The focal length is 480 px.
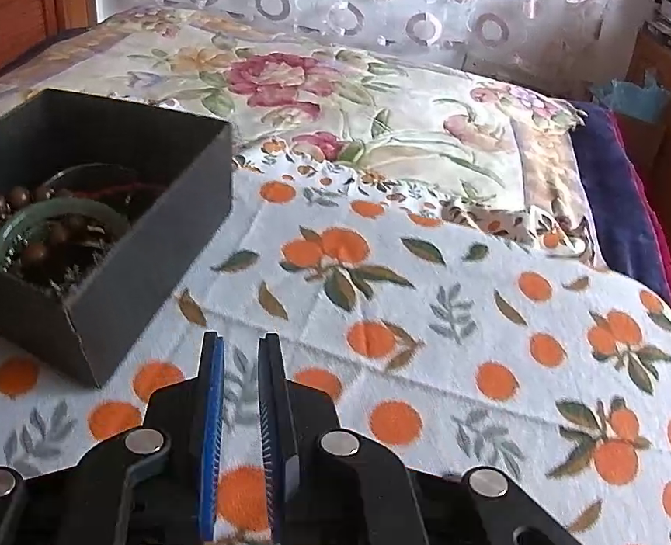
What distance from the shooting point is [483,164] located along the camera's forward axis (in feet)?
2.87

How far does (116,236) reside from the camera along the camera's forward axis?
0.20 m

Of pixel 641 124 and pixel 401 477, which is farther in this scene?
pixel 641 124

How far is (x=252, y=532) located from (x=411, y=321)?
11.9 centimetres

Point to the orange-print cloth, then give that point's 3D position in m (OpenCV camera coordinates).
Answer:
(438,329), at (0.049, 0.027, 0.221)

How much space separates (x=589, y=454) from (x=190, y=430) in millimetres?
181

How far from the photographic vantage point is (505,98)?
1122 mm

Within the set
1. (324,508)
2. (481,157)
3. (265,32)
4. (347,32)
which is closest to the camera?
(324,508)

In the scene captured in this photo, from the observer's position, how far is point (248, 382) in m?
0.19

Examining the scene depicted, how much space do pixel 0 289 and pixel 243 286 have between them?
0.365 feet

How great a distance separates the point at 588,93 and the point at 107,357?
2049 mm

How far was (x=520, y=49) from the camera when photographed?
1733mm

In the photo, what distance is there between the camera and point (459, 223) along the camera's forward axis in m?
0.69

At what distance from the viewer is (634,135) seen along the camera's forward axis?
141.8 cm

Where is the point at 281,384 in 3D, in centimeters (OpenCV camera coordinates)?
(-1.1, 2.4, 9.8)

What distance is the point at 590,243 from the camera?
2.364 ft

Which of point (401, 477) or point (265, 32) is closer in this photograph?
point (401, 477)

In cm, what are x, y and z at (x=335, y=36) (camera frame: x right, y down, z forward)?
(3.3, -99.9, 187.8)
